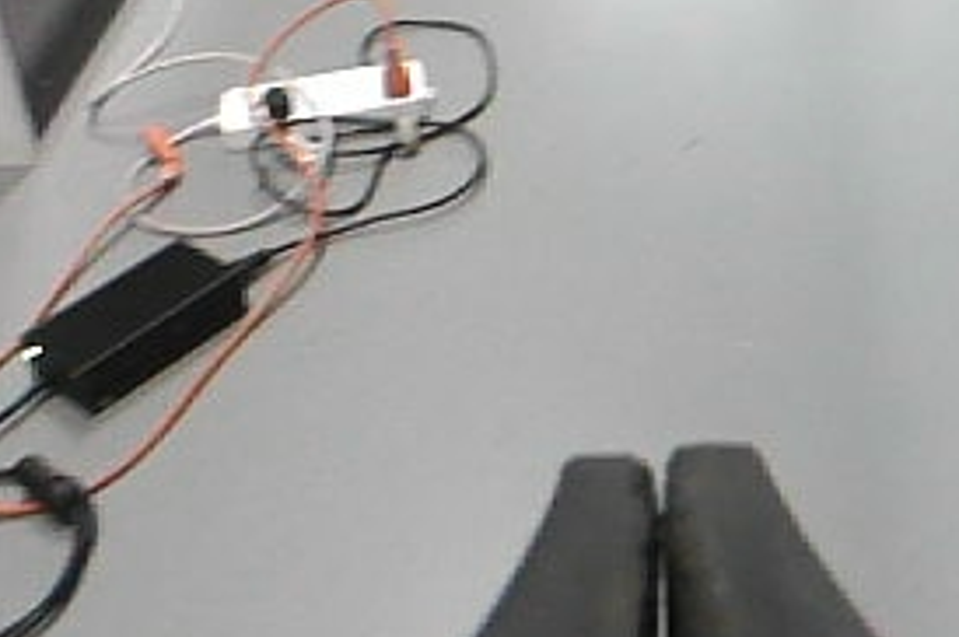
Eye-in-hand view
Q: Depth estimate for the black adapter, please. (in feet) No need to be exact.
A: 5 feet.
